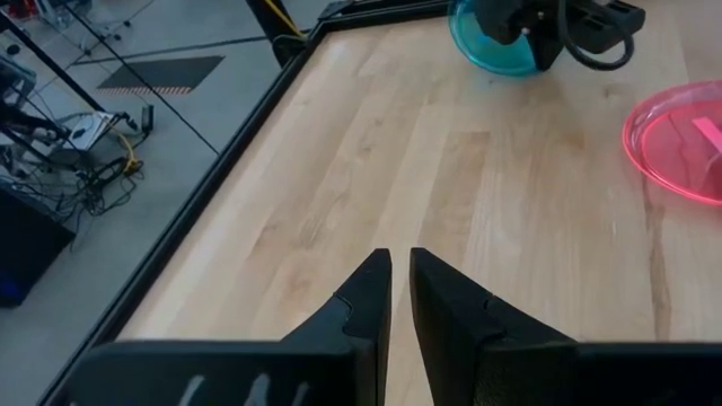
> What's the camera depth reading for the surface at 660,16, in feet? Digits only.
1.5
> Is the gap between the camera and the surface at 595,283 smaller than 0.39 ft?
no
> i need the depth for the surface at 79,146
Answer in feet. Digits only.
8.1
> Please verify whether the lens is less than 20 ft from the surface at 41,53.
yes
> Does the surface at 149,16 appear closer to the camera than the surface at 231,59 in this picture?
no
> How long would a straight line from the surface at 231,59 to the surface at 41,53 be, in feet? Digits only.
4.2
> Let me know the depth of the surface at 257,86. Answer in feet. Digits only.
8.4
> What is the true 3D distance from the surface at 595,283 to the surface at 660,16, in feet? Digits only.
1.3
